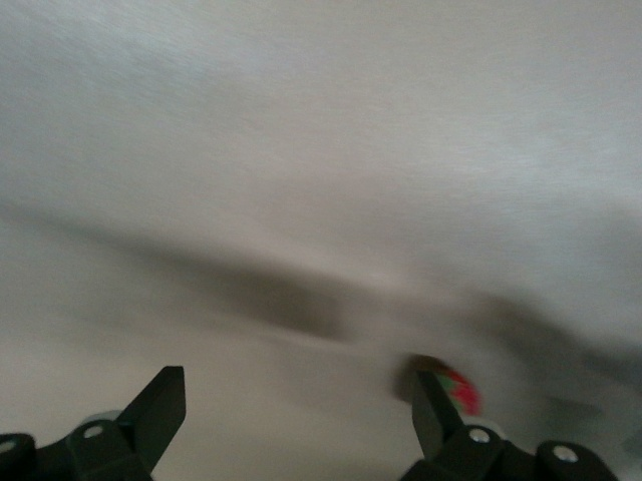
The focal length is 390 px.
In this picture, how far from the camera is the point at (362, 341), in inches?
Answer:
Approx. 7.8 in
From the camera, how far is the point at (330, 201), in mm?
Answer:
Approx. 178 mm
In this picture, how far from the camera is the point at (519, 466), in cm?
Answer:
Approx. 9.9 cm
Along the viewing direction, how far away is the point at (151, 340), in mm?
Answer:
Approx. 195 mm
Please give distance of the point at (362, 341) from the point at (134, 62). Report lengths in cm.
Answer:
Approx. 16.3 cm
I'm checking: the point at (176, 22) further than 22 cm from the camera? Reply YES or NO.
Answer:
NO
